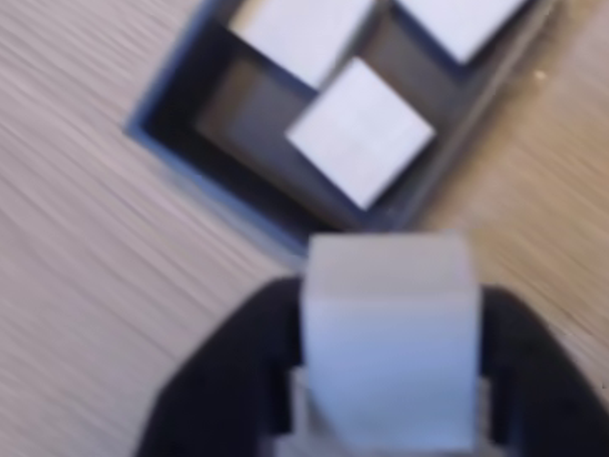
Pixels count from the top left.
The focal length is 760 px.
### At what distance from the camera does point (321, 217) appear in millimetres? Answer in a sentence.
I'd estimate 153 mm.

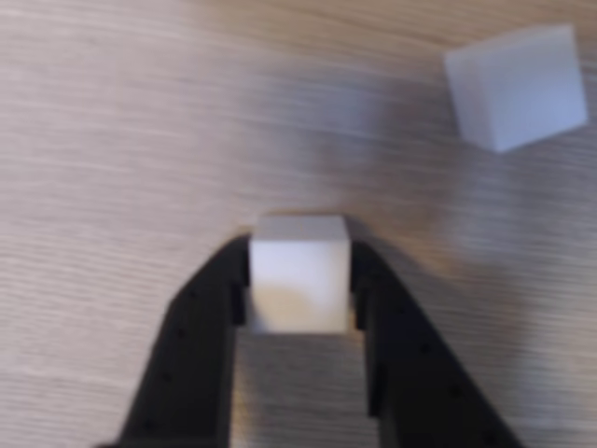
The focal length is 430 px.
### At what distance from the camera does the cream block @ (300, 273) appear in millimetres? Answer in a sentence.
I'd estimate 109 mm.

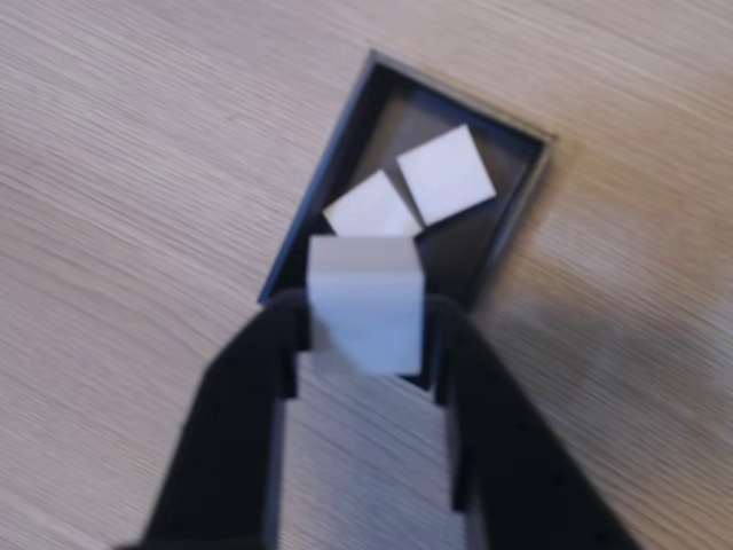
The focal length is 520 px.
### At what distance from the camera does point (512, 511) appear in millimetres? Answer in a sentence.
I'd estimate 64 mm.

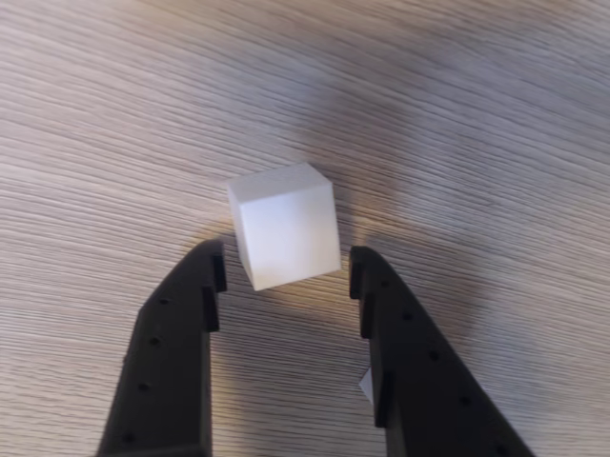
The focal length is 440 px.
### At what distance from the camera does point (391, 133) appear in millimetres? Answer in a sentence.
I'd estimate 130 mm.

